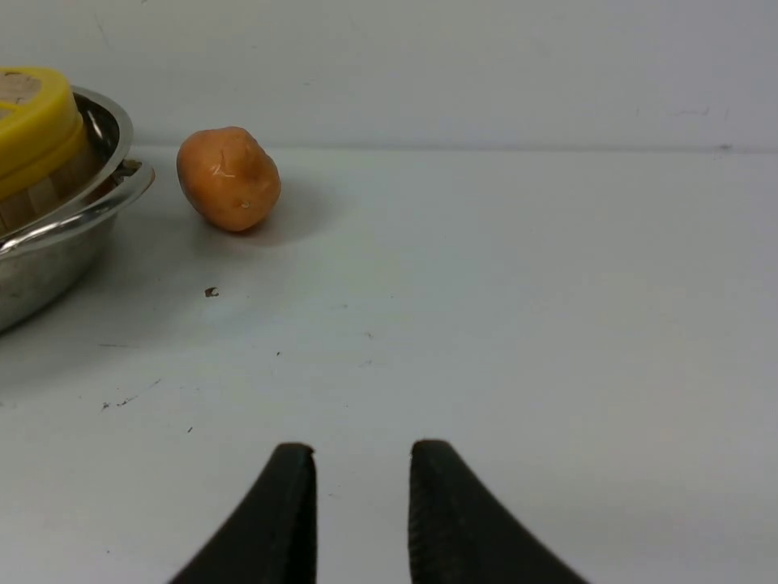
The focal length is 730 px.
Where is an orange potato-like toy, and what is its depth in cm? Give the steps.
Position in the image: (230, 183)
Opposite edges: (192, 135), (263, 219)
Apparent size = sqrt((263 - 192)^2 + (219 - 135)^2) = 110 px
Actual size: about 7.0 cm
Depth = focal length * actual size / apparent size = 730 * 7.0 / 110 = 46.5 cm
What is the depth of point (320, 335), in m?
0.39
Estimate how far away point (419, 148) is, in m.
0.57
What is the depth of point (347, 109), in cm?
56.6
